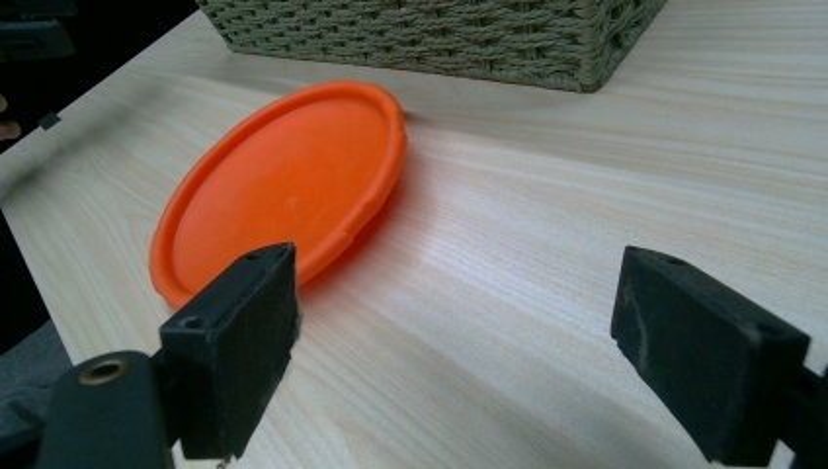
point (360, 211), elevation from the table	2.7 centimetres
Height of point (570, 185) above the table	0.0 centimetres
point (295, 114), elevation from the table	1.8 centimetres
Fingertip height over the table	4.8 centimetres
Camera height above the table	13.6 centimetres
